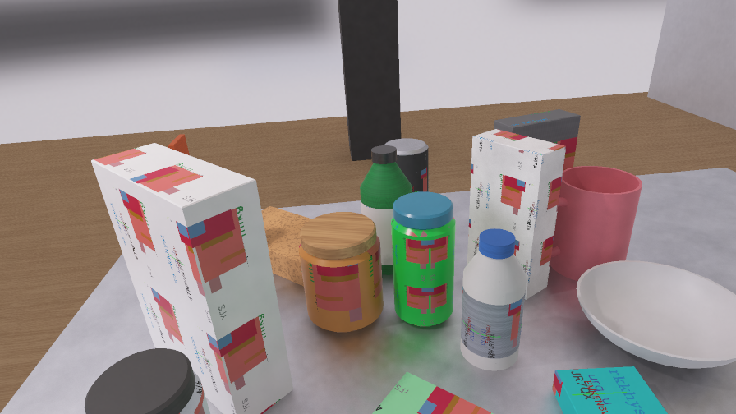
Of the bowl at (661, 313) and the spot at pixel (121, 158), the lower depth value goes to the spot at pixel (121, 158).
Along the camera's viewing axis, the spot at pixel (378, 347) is 457mm out.
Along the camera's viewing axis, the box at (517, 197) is 477mm out.
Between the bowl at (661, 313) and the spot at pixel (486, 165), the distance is 236mm.
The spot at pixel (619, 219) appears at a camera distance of 495mm.
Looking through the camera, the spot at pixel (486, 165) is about 499mm away.
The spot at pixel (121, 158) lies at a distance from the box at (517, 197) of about 379mm.
